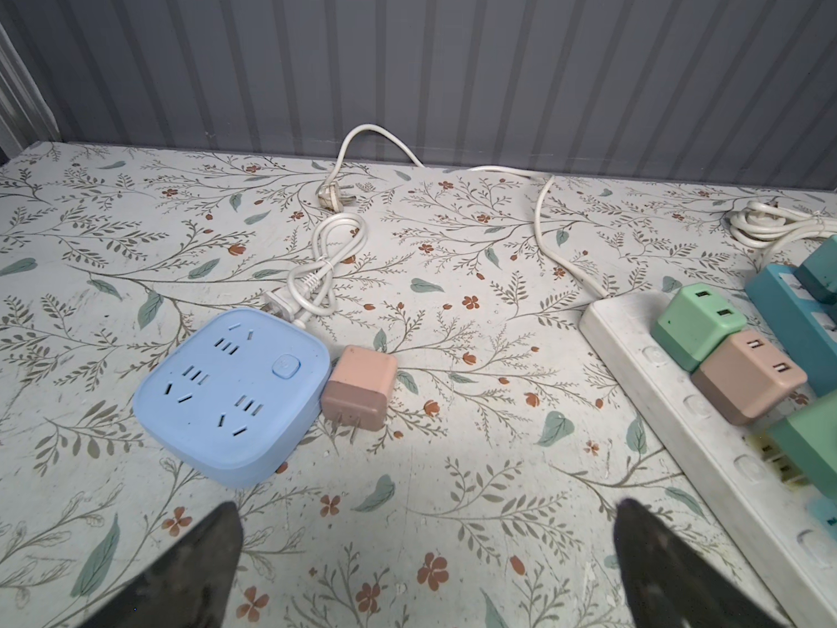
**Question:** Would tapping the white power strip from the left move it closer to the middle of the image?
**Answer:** no

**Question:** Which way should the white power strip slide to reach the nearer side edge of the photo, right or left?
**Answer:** right

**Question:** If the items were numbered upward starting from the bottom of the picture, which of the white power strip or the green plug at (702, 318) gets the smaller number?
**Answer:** the white power strip

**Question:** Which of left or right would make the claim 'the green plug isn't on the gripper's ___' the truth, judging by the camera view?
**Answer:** left

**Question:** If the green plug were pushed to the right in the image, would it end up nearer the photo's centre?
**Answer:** no

